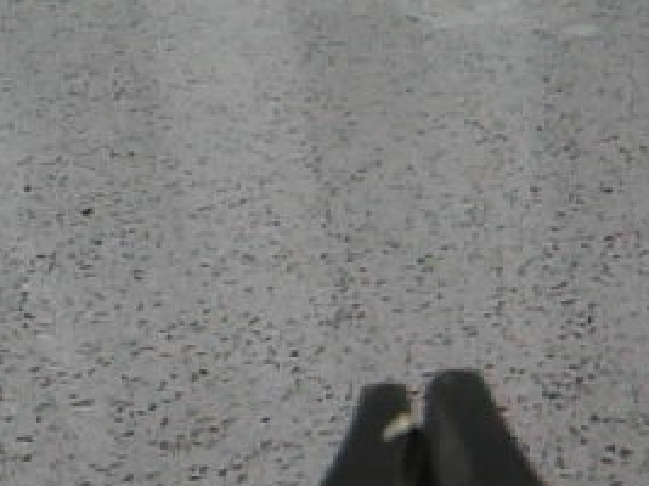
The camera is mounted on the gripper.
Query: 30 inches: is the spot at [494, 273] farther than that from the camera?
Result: no
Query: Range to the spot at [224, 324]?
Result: 11.6 inches
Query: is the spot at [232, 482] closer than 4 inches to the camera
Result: no
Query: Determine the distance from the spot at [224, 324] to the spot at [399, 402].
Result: 7.3 inches
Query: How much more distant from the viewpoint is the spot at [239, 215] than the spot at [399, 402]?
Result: 9.0 inches
